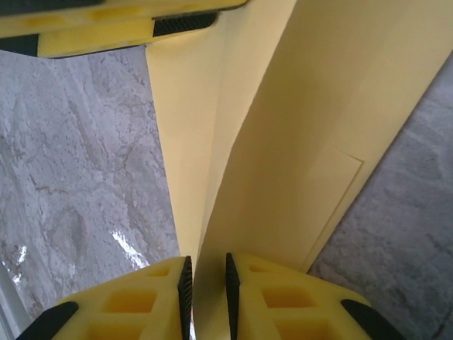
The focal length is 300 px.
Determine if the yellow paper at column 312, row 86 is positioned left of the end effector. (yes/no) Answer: No
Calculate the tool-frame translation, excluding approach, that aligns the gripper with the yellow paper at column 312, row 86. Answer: 2.6 cm right, 5.5 cm up
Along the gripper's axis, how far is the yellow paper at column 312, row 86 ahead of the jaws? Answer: ~0.7 cm
